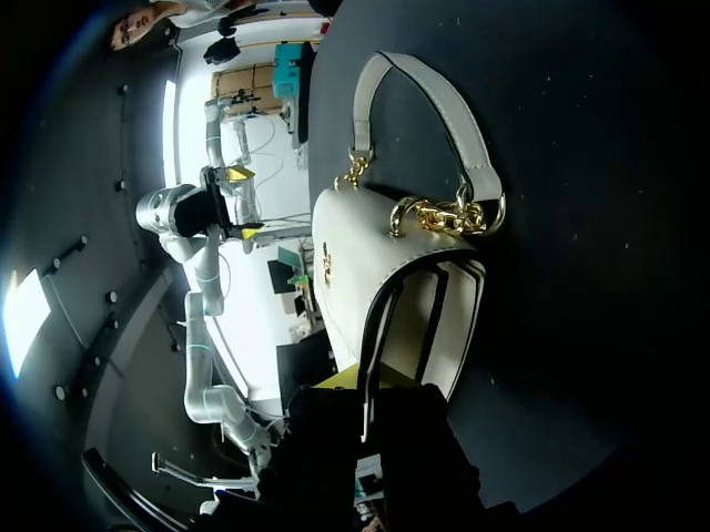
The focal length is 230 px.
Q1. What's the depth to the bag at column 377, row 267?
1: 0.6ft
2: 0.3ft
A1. 2

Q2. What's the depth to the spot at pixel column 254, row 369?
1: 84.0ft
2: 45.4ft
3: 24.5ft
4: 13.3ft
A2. 4

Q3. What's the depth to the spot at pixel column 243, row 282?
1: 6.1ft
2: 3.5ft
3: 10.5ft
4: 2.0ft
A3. 3

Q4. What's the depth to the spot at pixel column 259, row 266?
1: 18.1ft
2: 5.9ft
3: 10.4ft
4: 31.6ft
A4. 3

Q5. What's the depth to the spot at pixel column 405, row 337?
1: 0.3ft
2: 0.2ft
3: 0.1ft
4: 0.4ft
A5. 4

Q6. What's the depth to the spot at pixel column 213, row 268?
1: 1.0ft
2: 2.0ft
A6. 2

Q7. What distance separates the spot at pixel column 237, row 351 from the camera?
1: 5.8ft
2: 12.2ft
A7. 2

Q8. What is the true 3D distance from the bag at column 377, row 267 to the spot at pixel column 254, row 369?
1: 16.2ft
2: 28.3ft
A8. 1

